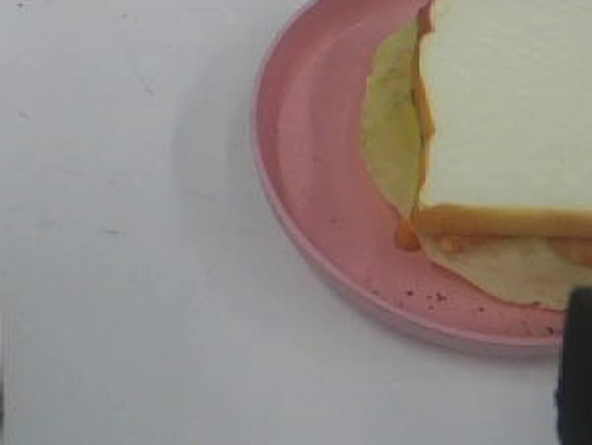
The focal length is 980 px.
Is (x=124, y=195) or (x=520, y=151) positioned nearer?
(x=520, y=151)

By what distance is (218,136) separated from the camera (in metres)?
0.45

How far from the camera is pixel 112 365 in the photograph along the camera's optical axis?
389 millimetres

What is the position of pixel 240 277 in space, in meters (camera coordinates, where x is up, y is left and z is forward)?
(-0.022, 0.023, 0.410)

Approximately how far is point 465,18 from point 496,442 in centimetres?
17.4

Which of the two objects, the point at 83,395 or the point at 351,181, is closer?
the point at 83,395

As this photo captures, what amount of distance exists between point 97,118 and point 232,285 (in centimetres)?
11.2

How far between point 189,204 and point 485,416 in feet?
0.49

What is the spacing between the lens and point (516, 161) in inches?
14.90

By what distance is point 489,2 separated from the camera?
1.395ft

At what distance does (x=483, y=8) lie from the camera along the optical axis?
424 millimetres

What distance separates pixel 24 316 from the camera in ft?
1.32

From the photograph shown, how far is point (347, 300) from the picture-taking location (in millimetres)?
403

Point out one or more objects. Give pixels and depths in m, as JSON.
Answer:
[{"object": "sandwich", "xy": [549, 110], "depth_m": 0.392}, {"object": "round pink plate", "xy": [291, 130], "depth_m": 0.439}]

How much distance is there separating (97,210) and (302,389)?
121 mm

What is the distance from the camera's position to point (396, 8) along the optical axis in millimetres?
474

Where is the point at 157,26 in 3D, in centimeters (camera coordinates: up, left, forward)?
(10.0, 7.1, 49.1)
